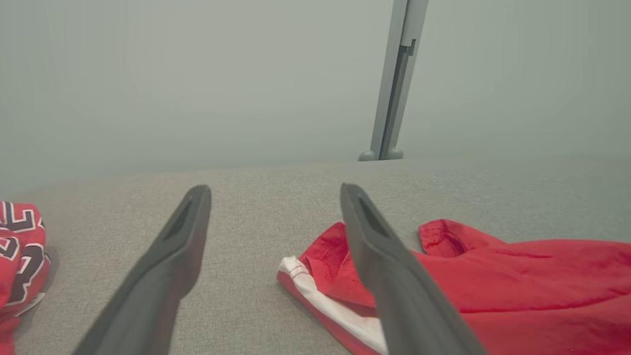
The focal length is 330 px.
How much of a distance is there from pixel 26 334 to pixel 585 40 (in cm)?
110.8

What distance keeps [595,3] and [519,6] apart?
18.8 centimetres

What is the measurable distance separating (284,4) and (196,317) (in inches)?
22.46

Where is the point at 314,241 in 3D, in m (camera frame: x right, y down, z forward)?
(-0.002, 0.065, 0.337)

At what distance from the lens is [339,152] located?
0.812 meters

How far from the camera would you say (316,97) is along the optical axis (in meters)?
0.723

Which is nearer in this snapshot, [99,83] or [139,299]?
[139,299]

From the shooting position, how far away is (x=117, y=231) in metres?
0.335

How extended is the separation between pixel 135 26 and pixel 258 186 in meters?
0.414

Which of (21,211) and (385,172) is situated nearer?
(21,211)

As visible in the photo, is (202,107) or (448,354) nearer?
(448,354)

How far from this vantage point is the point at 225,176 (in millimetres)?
454

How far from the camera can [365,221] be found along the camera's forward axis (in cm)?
8.9

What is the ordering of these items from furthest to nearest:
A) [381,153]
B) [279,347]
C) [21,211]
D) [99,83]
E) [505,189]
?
[381,153] → [99,83] → [505,189] → [21,211] → [279,347]

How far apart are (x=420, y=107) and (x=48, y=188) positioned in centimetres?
75.7

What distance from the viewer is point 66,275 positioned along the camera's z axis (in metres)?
0.279

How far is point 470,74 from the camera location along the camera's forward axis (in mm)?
776

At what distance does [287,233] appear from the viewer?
0.344 meters

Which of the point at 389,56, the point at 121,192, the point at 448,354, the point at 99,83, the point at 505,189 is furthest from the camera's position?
the point at 389,56

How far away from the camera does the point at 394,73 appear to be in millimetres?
747

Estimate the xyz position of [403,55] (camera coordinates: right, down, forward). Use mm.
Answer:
(192, -268, 730)

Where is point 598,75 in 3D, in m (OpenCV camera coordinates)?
(0.696, -0.251, 0.843)

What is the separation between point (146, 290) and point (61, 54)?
70.9cm
